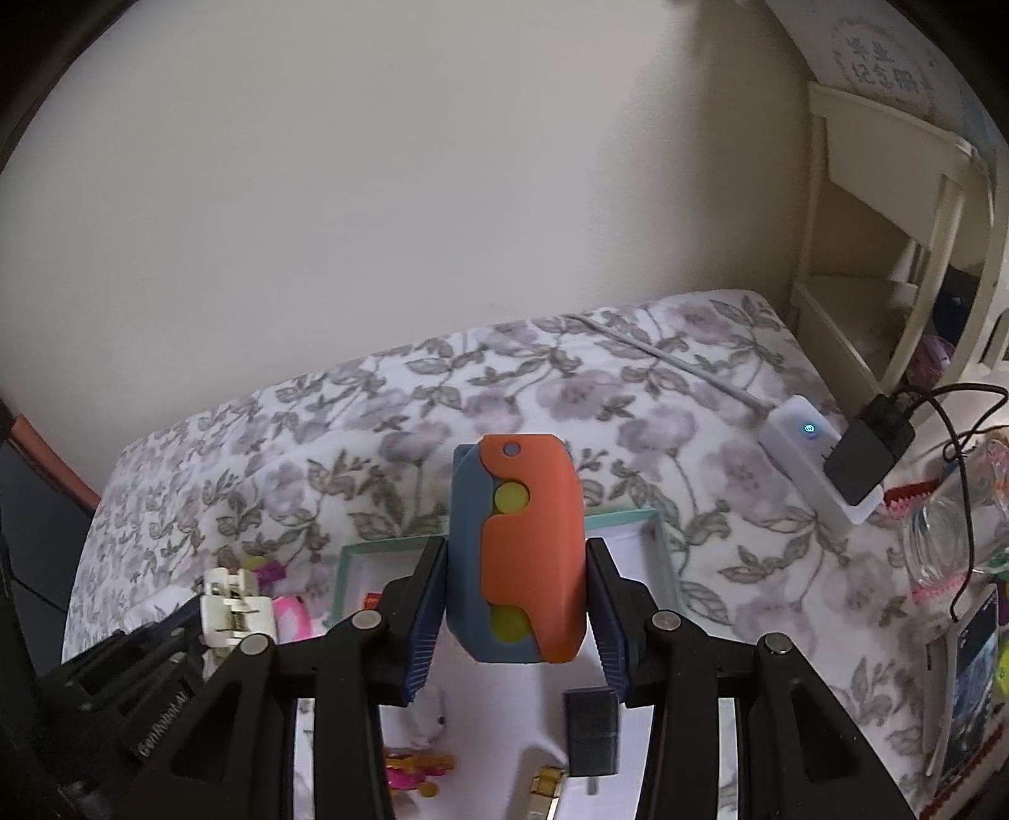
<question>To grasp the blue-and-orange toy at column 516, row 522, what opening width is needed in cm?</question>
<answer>about 4.1 centimetres</answer>
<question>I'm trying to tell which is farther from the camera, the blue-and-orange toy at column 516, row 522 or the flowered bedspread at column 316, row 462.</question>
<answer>the flowered bedspread</answer>
